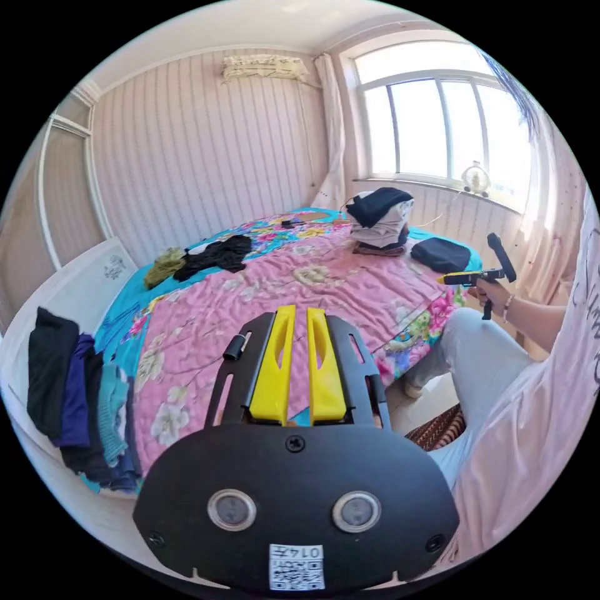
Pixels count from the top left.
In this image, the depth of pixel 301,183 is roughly 2.07 m.
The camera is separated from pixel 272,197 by 2.01 m.
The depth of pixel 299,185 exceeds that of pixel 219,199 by 0.36 m.
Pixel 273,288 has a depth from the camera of 0.76 m.
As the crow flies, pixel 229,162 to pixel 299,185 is 0.98 m.
